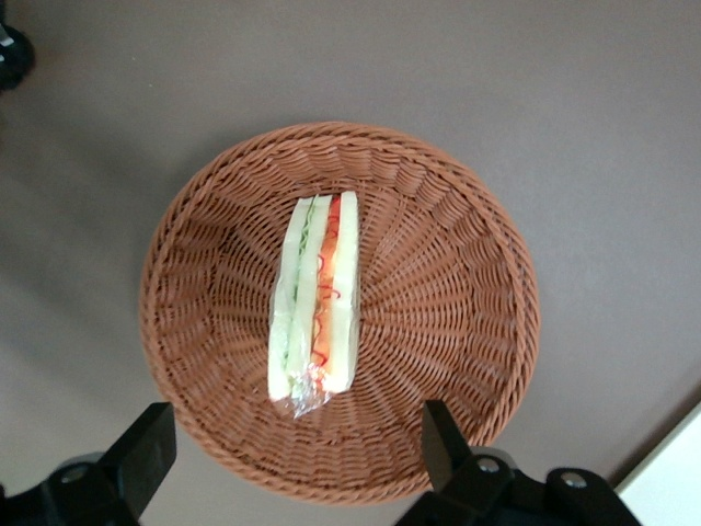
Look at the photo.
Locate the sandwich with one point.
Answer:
(315, 299)
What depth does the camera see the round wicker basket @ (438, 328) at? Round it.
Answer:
35 cm.
